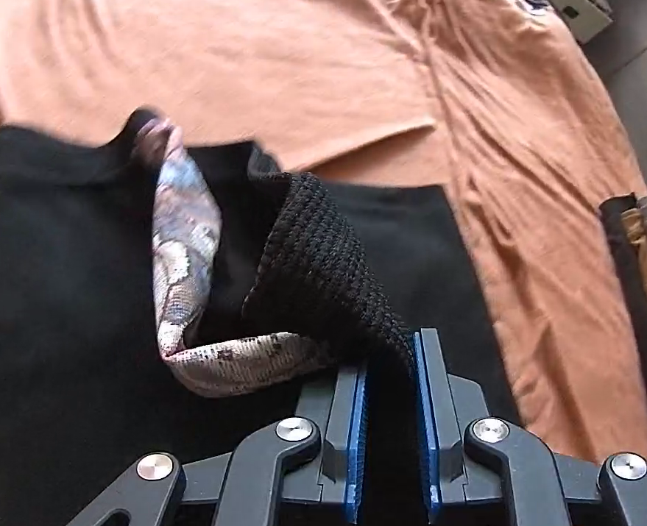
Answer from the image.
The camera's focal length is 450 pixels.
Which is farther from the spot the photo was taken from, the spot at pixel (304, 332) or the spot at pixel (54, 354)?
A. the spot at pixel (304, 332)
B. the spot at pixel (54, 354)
B.

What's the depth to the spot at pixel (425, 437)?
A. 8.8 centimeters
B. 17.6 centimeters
A.

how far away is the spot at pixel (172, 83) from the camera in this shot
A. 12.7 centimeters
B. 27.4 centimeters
B.

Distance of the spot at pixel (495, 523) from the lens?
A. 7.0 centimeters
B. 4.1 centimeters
A.

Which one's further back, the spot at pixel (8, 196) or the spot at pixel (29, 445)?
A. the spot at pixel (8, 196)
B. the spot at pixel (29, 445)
A.

